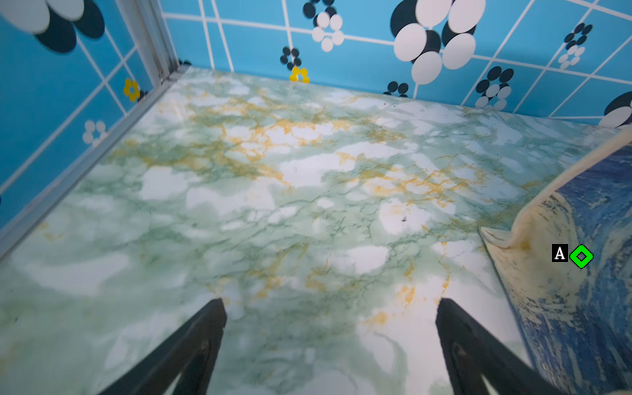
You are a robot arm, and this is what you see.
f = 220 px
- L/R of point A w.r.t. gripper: right
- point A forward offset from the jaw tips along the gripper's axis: 6.1 centimeters
